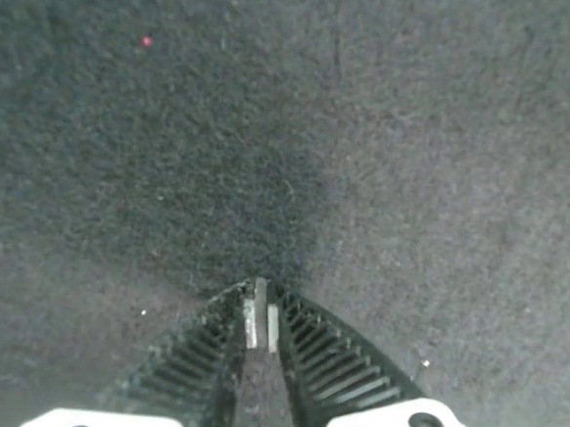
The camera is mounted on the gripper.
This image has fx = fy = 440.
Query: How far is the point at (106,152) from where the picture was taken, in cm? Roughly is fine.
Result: 13 centimetres
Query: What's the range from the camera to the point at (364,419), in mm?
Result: 75 millimetres
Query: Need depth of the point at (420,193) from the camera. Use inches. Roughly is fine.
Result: 5 inches
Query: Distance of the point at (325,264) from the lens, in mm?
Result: 146 millimetres
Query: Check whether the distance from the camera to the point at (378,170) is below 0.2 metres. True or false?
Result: True
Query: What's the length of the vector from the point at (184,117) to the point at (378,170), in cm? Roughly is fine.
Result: 6 centimetres
